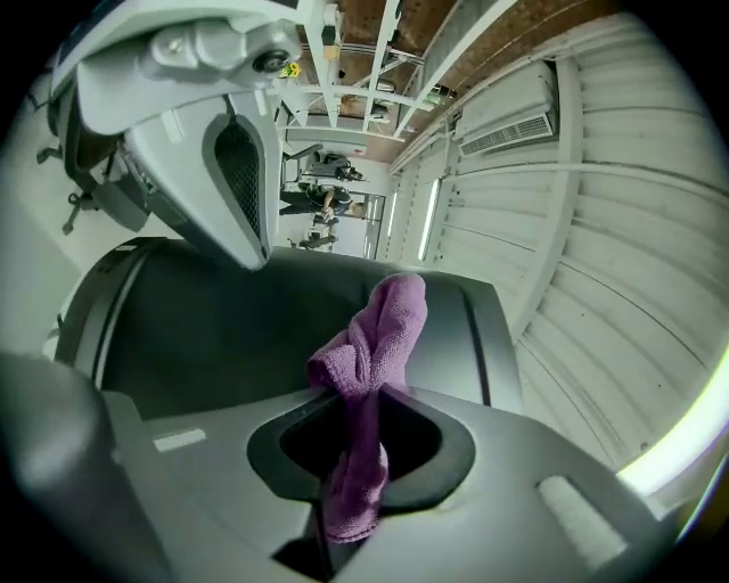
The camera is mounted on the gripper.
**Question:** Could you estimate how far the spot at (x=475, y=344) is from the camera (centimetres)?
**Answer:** 18.3 centimetres

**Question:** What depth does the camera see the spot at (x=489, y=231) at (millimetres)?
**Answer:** 1579 millimetres

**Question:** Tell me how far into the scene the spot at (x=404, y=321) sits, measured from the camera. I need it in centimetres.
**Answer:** 11.2 centimetres

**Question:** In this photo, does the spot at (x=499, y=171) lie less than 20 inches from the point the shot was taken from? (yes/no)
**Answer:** no

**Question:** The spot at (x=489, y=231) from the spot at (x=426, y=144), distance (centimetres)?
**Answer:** 198.4 centimetres

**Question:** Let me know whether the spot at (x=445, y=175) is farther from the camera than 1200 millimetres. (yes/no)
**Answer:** yes

